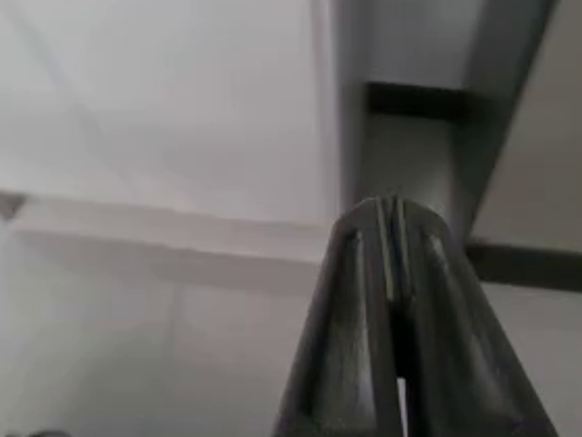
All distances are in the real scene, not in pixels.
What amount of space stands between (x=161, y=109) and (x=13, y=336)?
57.4cm

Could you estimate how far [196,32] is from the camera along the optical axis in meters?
0.654

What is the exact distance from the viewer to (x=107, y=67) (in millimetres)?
731

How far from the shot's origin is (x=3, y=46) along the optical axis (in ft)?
2.362

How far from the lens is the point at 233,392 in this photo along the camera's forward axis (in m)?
1.087

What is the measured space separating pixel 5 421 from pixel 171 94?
0.649 meters

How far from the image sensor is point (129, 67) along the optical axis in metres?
0.725

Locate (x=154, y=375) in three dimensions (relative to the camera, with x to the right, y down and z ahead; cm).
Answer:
(-22.3, 25.8, 110.8)

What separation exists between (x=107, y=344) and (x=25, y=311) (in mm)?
156

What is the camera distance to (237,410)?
1.073 meters

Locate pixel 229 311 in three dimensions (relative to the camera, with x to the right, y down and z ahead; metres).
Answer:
(-0.104, 0.157, 1.140)

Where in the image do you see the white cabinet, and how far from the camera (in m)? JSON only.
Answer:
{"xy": [140, 30], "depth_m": 0.664}

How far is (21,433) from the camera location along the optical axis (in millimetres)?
1077

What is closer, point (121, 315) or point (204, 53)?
point (204, 53)

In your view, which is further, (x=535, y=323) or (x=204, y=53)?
(x=535, y=323)

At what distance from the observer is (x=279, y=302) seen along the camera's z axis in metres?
1.139

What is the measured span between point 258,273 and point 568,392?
550 millimetres
